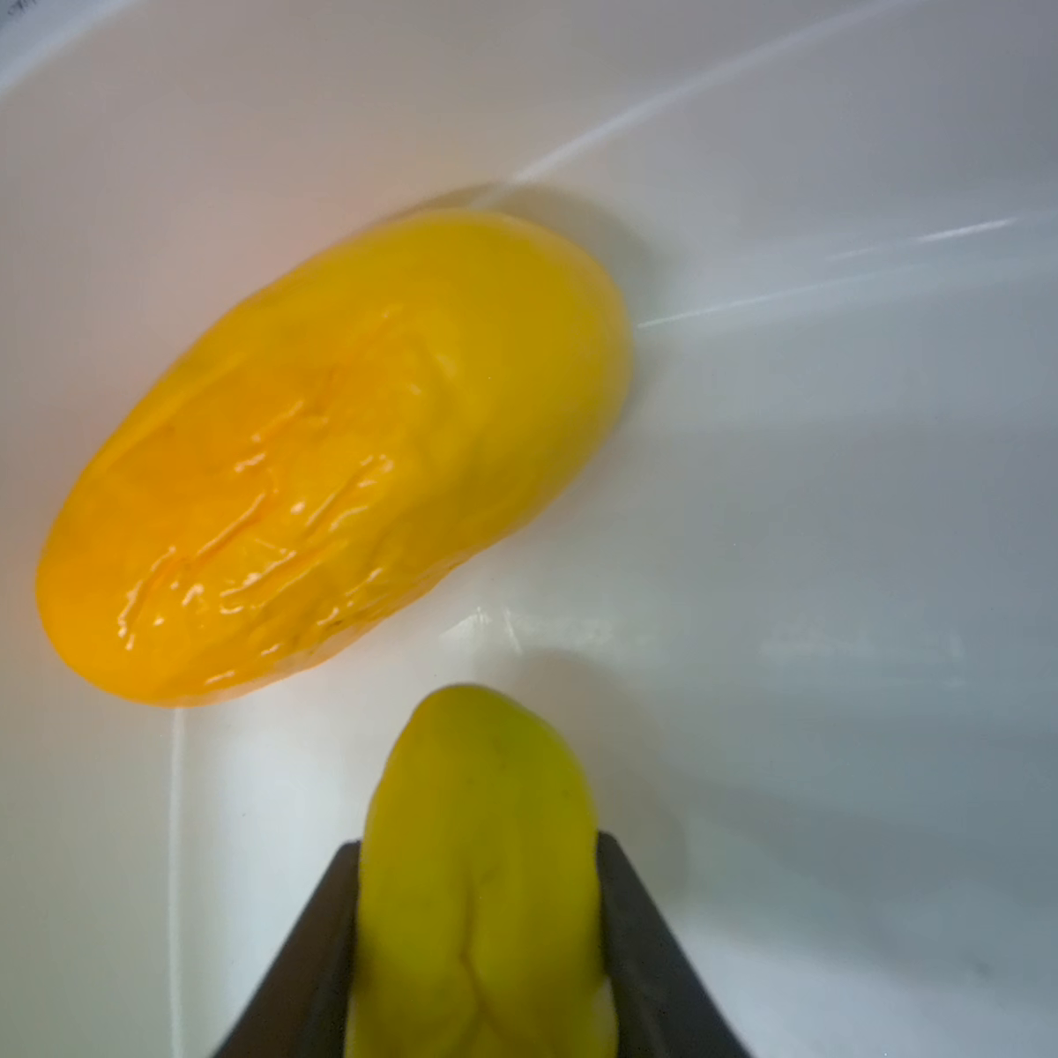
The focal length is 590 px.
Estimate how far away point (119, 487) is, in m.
0.099
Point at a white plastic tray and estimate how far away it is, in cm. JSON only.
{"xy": [896, 619], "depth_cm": 10.6}
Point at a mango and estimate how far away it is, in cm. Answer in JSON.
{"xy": [479, 960], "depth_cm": 7.2}
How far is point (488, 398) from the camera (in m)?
0.089
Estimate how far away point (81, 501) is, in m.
0.104
